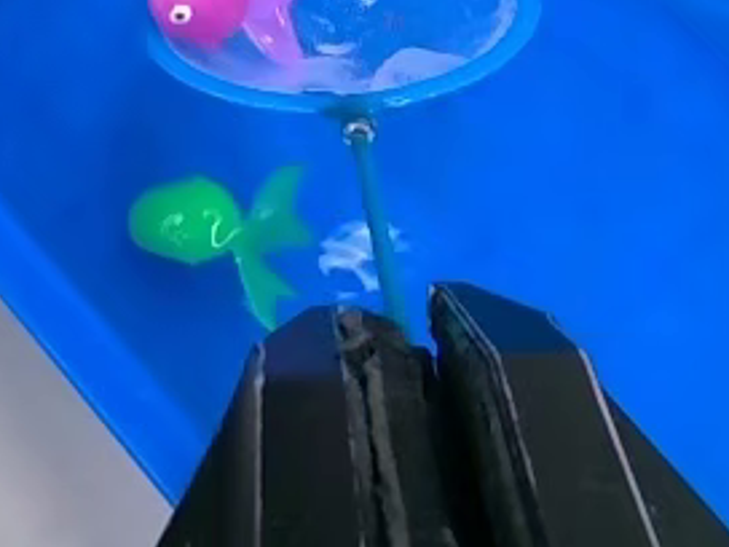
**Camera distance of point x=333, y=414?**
2.7 in.

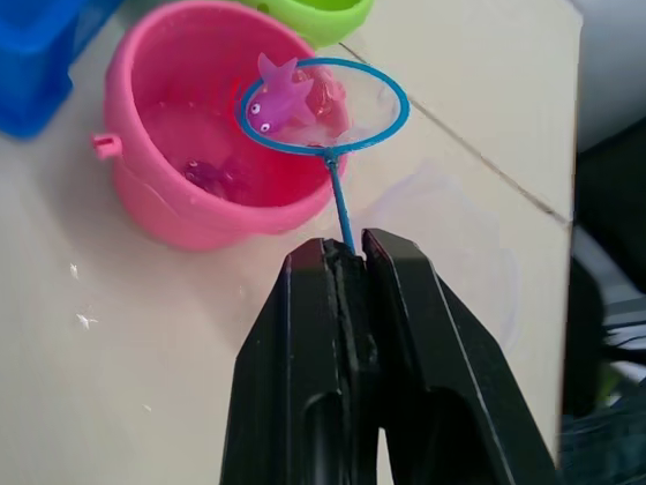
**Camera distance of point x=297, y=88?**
7.5 in.

